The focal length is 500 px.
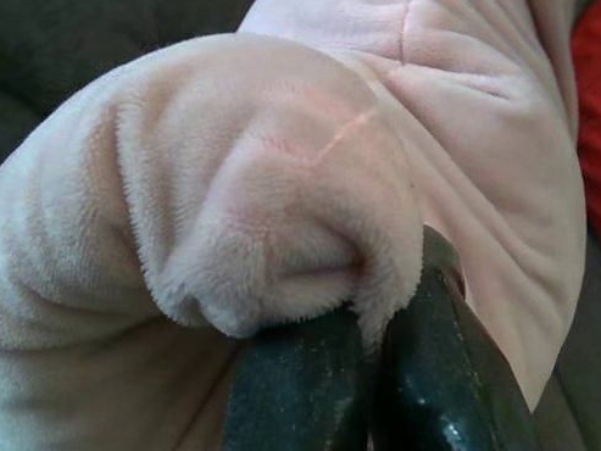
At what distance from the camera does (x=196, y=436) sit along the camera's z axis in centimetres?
10.3

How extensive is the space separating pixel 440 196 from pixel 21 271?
0.277 ft

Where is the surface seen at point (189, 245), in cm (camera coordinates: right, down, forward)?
(-1.3, 0.2, 6.2)

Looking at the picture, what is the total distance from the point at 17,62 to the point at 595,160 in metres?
0.728

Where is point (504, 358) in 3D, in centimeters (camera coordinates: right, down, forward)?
(2.6, 1.7, 6.4)

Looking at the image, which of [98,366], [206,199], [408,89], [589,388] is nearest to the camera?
[206,199]

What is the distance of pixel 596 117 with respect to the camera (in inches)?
27.73

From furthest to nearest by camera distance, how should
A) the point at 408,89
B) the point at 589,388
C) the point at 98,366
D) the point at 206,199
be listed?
the point at 589,388
the point at 408,89
the point at 98,366
the point at 206,199

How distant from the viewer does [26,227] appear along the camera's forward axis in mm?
71

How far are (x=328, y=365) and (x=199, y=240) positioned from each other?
22 millimetres

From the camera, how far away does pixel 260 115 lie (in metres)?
0.064

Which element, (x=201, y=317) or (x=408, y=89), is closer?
(x=201, y=317)

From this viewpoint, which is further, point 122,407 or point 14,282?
point 122,407

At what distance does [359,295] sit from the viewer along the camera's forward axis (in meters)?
0.065

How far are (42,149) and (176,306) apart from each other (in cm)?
3.1

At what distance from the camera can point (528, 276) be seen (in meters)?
0.138

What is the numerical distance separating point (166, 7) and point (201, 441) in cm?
50.2

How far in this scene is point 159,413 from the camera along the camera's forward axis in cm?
10.0

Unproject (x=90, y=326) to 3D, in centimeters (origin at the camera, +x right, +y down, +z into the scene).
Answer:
(-3.4, 1.6, 8.4)

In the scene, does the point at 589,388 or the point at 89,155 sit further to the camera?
the point at 589,388

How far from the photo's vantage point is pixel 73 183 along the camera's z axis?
0.066m

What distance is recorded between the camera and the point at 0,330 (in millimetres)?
81
